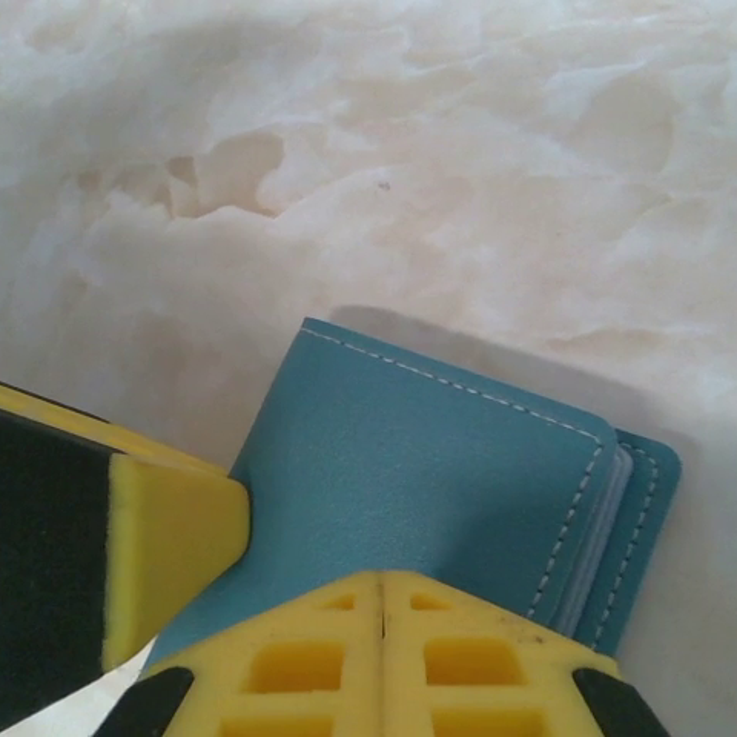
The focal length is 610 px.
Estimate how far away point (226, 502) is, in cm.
11.8
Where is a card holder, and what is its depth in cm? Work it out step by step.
Location: (413, 476)
Opposite edges: (252, 501), (622, 629)
Size in the image = sqrt((622 - 252)^2 + (629 - 501)^2) = 392 px
True size ≈ 7.4 cm
Distance from the camera = focal length * true size / size in the image = 610 * 7.4 / 392 = 11.5 cm
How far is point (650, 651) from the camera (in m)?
0.10
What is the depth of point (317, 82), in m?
0.17
